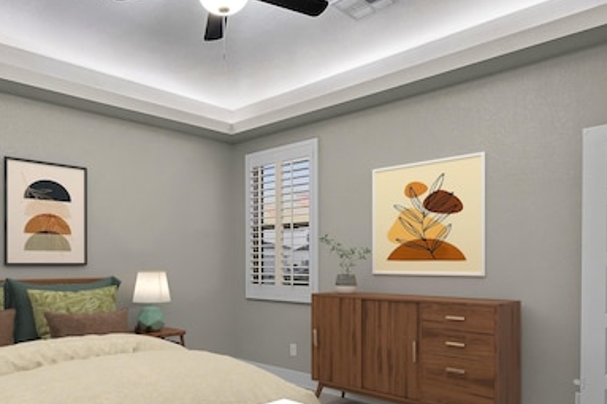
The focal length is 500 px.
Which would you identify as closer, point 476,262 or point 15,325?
point 15,325

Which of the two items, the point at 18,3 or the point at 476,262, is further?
the point at 476,262

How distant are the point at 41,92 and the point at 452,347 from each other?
3.44 m

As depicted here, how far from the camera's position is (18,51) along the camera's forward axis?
351cm

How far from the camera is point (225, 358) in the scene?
8.32ft

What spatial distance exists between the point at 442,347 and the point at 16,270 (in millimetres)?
3146

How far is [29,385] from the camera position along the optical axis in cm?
183

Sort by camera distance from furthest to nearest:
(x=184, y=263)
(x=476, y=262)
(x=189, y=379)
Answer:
(x=184, y=263)
(x=476, y=262)
(x=189, y=379)

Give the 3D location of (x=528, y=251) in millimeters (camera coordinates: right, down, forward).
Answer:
(1455, 341, 3486)

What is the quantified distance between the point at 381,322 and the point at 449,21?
2.10m

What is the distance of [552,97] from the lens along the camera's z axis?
11.5ft

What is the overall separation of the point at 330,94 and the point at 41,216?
8.25ft

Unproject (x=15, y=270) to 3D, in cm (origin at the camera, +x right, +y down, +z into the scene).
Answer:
(-222, 52, 354)

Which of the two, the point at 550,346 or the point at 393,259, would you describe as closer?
the point at 550,346

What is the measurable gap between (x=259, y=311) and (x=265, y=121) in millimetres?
1879

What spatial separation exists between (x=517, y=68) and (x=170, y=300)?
313 centimetres

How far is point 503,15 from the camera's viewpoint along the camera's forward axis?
3.56 m

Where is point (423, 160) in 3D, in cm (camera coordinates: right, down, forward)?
(89, -30, 402)

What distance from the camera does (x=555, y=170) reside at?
3.43 metres

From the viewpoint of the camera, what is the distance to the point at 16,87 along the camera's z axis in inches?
138

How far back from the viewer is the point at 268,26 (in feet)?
11.6

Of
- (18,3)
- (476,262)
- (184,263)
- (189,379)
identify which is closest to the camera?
(189,379)

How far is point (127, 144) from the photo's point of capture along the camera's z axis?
14.5 feet
